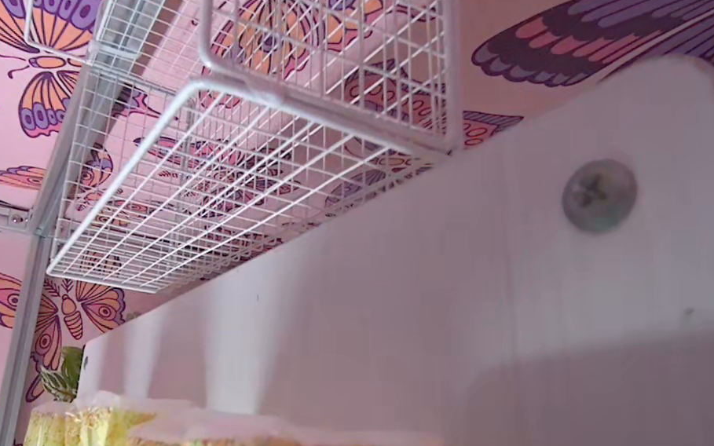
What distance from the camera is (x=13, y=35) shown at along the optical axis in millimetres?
396

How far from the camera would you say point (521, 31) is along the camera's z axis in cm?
40.8

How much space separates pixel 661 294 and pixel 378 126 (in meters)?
0.076

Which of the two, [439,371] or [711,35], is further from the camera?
[711,35]

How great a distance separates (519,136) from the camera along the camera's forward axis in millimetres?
116

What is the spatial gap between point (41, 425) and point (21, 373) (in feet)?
1.605

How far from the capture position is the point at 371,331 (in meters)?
0.140

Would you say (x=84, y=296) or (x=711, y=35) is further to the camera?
(x=84, y=296)

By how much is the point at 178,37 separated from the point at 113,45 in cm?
4.5

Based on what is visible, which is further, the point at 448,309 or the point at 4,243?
the point at 4,243

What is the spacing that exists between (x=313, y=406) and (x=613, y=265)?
90 millimetres

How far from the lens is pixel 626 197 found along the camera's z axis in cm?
9.7

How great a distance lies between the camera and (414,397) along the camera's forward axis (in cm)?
12.3

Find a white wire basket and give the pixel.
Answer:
(250, 62)

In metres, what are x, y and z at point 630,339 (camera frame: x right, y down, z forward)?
(0.041, 0.017, 0.091)

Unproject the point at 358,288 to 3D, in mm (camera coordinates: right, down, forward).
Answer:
(-1, 17, 148)

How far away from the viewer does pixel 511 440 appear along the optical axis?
0.337 feet

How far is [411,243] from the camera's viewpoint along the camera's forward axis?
13.5 centimetres
